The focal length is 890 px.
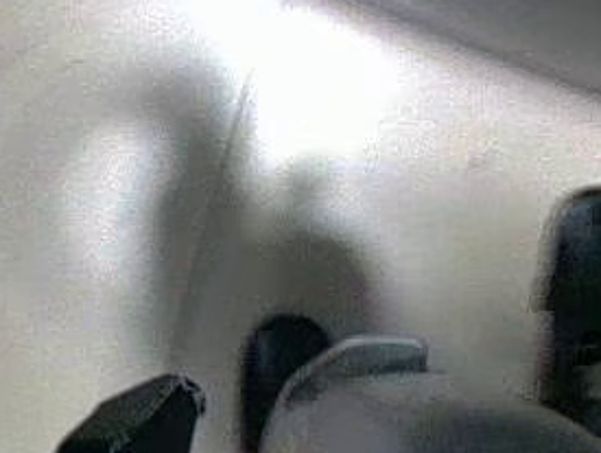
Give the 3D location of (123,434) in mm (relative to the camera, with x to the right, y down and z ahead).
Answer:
(-18, 21, 92)

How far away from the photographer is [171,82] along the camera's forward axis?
63.7cm

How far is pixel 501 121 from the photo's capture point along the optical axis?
654 mm

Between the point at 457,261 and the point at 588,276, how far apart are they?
0.318ft

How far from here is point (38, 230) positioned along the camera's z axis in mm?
631

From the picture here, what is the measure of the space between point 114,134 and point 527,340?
1.094 ft

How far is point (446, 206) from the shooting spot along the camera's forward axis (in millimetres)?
650

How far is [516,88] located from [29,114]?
13.51 inches

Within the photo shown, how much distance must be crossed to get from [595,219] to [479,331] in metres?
0.12

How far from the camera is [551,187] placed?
659 millimetres

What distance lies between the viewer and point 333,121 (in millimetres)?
644

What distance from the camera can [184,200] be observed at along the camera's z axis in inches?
24.98

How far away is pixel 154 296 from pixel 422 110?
0.23 m

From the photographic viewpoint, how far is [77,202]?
633 millimetres

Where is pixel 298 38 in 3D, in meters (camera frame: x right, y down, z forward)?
(0.000, -0.131, 0.643)

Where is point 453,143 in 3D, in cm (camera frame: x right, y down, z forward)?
(11.3, -6.1, 65.1)

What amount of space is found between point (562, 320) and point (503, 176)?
4.56 inches

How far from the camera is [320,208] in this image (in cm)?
64.3
